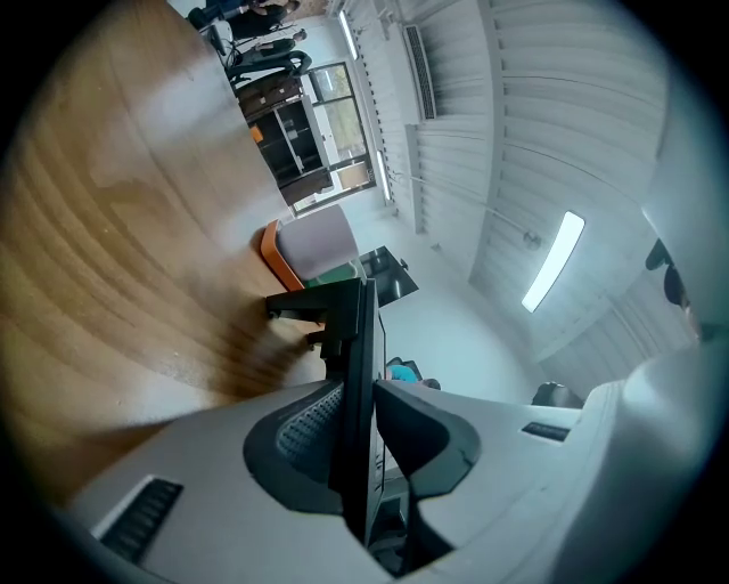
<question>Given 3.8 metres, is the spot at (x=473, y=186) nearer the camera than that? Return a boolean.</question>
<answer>true</answer>
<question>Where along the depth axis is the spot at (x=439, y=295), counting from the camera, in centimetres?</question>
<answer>275.4 centimetres</answer>
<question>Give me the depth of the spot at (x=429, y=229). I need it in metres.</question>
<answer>3.615 metres</answer>
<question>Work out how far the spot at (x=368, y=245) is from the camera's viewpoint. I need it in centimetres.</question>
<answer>392.4 centimetres</answer>
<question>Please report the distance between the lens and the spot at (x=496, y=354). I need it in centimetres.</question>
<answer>197.8 centimetres</answer>
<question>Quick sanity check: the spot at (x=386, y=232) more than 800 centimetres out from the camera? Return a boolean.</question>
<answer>false</answer>
